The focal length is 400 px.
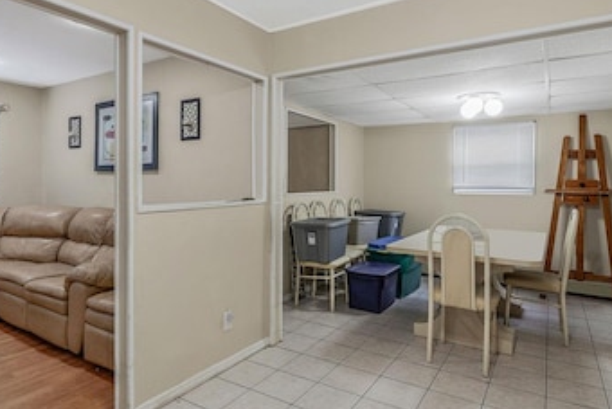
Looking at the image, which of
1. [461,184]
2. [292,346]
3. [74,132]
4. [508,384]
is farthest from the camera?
[461,184]

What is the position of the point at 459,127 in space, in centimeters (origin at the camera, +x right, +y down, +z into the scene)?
(204, -107, 535)

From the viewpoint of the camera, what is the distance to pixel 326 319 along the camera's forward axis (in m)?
3.81

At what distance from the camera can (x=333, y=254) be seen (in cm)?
411

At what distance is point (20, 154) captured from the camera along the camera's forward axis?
451cm

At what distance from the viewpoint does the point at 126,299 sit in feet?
6.85

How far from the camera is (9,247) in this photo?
3984mm

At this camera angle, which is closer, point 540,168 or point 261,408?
point 261,408

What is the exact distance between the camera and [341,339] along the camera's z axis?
3.33 metres

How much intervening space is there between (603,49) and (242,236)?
2732 mm

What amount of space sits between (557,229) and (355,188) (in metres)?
2.49

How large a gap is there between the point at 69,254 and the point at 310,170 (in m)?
2.86

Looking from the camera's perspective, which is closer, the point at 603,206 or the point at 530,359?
the point at 530,359

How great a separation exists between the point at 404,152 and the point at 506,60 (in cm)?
285

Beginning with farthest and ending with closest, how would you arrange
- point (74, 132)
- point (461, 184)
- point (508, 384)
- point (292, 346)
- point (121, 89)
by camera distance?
point (461, 184) > point (74, 132) > point (292, 346) > point (508, 384) > point (121, 89)

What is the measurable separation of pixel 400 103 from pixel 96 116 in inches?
130

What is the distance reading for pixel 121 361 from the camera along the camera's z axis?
2.15 m

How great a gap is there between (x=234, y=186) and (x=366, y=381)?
64.7 inches

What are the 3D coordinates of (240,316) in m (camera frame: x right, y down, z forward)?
(-0.47, 0.76, 2.86)

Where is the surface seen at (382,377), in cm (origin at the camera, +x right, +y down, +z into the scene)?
(48, 110, 272)

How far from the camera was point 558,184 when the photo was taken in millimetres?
4675

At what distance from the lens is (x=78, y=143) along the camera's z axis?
14.3 feet

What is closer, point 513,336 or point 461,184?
point 513,336
